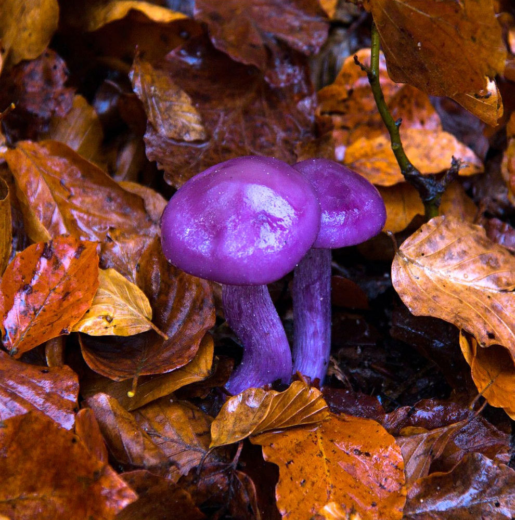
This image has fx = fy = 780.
Input: Depth reading at the dry leaf at pixel (x=417, y=152)? No need to be exact.
Output: 380 millimetres
Input: Tell me how far into the scene the red-tinged leaf at pixel (x=72, y=195) sits, measured from the camera. No need to be exact.
Output: 321 millimetres
Input: Taking the spot at (x=13, y=393) as the closer one, how much farther is the mushroom stem at pixel (x=312, y=313)? No need to be exact.
Output: 51 millimetres
Input: Quick check: how far is the dry leaf at pixel (x=417, y=152) from the red-tinged leaf at pixel (x=72, y=195)? No need to be exact.
Output: 167 millimetres
Input: For this image, determine the depth of the brown beech leaf at pixel (x=230, y=112). No need to be exact.
Output: 372 millimetres
Input: Which is closer to where the photo was taken from, the spot at (x=158, y=103) or the spot at (x=198, y=400)?
Output: the spot at (x=198, y=400)
Input: Say the depth of the spot at (x=514, y=262). No need to be exact.
Output: 317 millimetres
Input: Any idea how far the mushroom stem at pixel (x=312, y=313) is from the brown beech leaf at pixel (x=230, y=112)? No need to be exact.
Output: 115 millimetres
